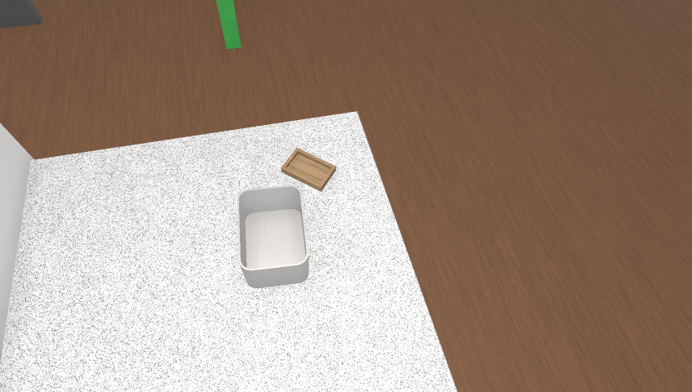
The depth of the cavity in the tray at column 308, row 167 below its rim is 1.0 centimeters.
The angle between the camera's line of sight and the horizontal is 58 degrees.
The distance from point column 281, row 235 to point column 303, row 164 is 19.8 centimeters.
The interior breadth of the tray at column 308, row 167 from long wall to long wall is 5.6 centimeters.
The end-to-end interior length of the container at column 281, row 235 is 17.6 centimeters.
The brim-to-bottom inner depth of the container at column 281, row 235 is 9.4 centimeters.
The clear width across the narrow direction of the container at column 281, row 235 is 12.6 centimeters.
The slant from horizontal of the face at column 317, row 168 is 1 degree.
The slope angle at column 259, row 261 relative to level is 0 degrees.
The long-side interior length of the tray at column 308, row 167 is 9.6 centimeters.
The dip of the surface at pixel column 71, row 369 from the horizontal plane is 0 degrees.
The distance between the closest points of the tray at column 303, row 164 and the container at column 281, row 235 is 7.0 centimeters.
